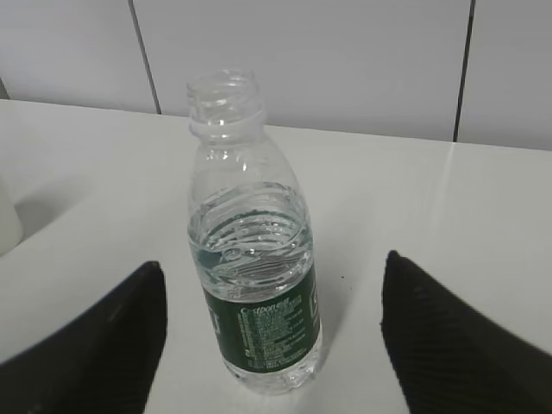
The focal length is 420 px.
how much do i slide the jaws over and up or down so they're lined up on the green label
I need it in inches. Positive means right and up.
Answer: [-0.2, -3.1]
For alignment with the bottle near <250, 236>, what lateral step should the arm take in inches? Count right as positive.
Answer: -0.4
What distance separates the green label from the camera in inches?
Answer: 8.3
What distance is the bottle near <250, 236> from the camera at in inches?
Answer: 7.6
